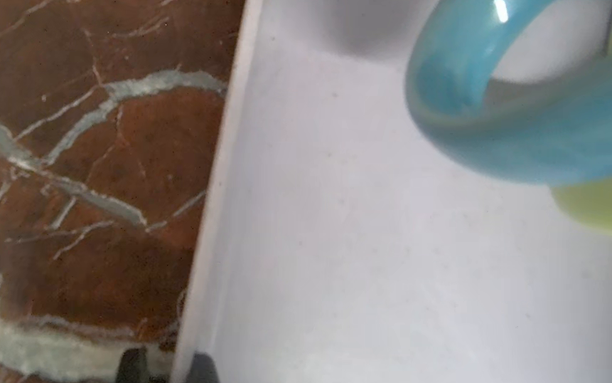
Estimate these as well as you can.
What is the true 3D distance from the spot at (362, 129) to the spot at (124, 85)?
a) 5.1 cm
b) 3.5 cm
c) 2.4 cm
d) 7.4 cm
a) 5.1 cm
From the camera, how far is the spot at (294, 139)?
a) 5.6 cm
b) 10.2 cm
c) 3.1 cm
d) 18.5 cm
b) 10.2 cm
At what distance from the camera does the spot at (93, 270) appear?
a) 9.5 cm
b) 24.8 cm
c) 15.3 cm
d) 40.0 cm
a) 9.5 cm
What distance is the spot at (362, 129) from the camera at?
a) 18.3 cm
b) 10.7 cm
b) 10.7 cm
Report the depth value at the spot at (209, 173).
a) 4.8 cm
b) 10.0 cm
b) 10.0 cm
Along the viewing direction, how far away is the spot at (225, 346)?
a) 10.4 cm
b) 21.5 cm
a) 10.4 cm
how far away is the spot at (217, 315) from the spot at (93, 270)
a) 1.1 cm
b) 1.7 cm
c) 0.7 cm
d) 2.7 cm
d) 2.7 cm
